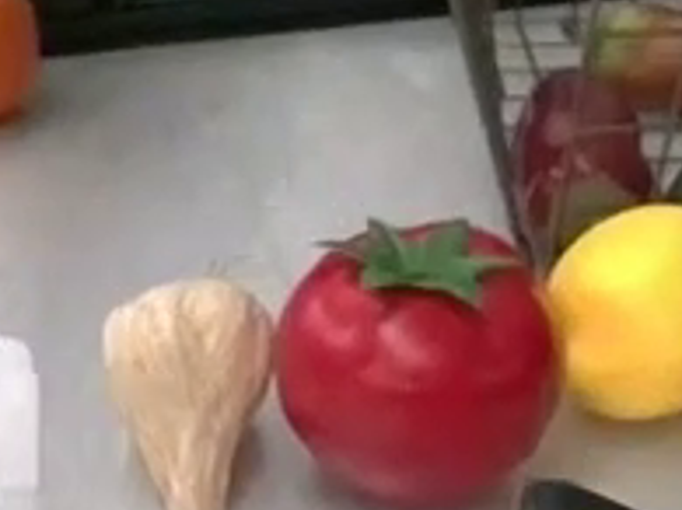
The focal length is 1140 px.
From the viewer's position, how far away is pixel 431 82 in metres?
0.512

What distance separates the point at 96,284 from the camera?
0.373m

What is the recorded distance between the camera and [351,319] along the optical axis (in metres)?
0.262

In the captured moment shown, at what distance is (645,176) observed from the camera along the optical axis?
1.231ft

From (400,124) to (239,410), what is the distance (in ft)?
0.717

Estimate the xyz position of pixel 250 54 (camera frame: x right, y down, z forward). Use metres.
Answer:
(-0.045, -0.093, 0.538)

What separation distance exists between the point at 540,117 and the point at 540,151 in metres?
0.016

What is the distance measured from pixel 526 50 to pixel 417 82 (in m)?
0.058

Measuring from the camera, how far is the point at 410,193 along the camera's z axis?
0.426 m

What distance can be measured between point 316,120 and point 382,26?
0.345ft

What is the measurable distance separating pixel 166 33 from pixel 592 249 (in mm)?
298

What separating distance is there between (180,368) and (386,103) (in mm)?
238

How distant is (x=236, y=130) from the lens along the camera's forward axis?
0.469 m

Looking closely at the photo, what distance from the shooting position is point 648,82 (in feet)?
1.471

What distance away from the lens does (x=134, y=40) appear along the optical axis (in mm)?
544

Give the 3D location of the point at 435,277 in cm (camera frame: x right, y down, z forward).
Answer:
(2.0, 0.5, 26.1)

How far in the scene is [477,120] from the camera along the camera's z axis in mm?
478

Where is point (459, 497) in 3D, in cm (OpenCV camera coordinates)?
(2.7, 5.8, 27.4)
